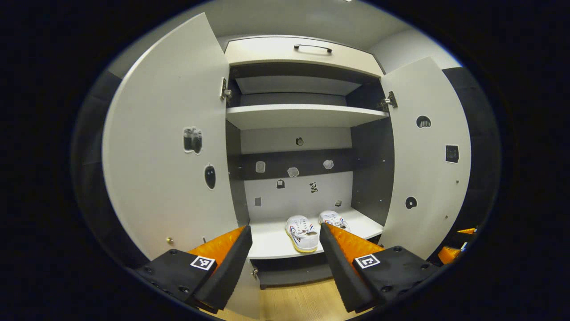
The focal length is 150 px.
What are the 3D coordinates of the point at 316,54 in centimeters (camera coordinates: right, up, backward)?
(9.7, 36.5, -30.8)

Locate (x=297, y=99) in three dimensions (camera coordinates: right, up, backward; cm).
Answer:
(5.7, 31.9, -59.8)

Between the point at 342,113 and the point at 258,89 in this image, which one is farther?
the point at 258,89

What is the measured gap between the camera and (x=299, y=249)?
0.337 meters

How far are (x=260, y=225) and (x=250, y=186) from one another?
19.2 cm

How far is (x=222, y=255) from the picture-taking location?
3.10 inches

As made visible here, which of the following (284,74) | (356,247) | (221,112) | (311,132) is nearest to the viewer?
(356,247)

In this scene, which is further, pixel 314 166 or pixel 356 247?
pixel 314 166

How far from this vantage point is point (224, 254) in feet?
0.266

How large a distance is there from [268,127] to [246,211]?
1.317 ft

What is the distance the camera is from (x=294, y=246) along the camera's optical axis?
1.217 ft

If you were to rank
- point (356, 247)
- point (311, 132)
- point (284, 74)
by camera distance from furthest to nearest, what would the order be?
point (311, 132) > point (284, 74) > point (356, 247)

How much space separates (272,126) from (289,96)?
7.92 inches

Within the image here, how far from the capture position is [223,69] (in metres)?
0.253

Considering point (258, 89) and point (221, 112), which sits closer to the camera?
point (221, 112)

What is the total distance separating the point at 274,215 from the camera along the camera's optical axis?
1.962ft

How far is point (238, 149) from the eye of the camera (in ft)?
1.683

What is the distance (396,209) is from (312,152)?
0.423 m

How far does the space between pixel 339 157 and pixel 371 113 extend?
304mm

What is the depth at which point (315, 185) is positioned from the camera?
61.2 centimetres

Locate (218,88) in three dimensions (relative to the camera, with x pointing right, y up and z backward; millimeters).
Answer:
(-140, 176, -243)

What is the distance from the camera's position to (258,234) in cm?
45.0

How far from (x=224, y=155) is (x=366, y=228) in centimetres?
53.6
